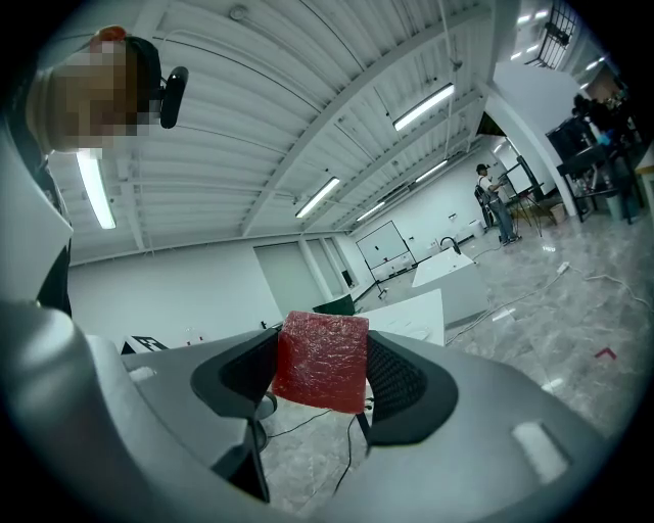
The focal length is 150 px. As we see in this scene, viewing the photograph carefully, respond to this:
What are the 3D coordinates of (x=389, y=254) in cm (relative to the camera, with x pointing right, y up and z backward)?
(168.1, 10.8, -392.8)

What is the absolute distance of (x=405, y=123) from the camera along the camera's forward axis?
1694 mm

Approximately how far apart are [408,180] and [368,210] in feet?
5.363

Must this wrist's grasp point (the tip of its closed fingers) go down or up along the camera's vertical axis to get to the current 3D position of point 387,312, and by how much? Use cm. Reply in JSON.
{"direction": "down", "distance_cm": 29.8}

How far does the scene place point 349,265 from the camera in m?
4.609

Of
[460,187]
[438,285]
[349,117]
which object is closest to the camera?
[438,285]

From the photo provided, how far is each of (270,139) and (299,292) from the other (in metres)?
3.417

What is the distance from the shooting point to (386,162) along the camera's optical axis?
113.37 inches

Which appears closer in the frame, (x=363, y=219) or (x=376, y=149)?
(x=376, y=149)

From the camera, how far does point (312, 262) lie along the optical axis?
443.2 cm

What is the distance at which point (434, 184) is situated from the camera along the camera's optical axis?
402.6 cm

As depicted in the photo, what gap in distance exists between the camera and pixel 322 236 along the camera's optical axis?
479.1 cm

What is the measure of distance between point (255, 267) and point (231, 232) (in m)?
0.924

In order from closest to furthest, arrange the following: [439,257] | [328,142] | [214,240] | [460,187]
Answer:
[328,142]
[439,257]
[214,240]
[460,187]

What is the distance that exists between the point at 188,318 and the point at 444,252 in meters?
4.564

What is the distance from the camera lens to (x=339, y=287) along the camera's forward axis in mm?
4625

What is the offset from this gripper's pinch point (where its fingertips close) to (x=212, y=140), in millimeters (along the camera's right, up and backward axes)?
(-1232, 1336, -1081)

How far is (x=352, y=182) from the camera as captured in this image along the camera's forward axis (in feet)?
11.281

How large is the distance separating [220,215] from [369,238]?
11.722 feet

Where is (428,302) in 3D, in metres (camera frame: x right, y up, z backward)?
(0.562, -0.243, -0.743)

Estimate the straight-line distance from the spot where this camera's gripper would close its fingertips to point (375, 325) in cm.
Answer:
86.1

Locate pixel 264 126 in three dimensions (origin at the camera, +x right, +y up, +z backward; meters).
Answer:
(-0.715, 1.521, -1.369)

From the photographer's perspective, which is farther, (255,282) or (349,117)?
(255,282)

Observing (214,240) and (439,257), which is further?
(214,240)

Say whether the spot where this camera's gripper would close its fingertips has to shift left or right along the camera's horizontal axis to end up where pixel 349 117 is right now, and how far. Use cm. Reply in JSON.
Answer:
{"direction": "right", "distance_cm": 33.6}

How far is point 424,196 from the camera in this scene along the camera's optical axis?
4325mm

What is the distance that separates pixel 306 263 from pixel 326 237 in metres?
1.039
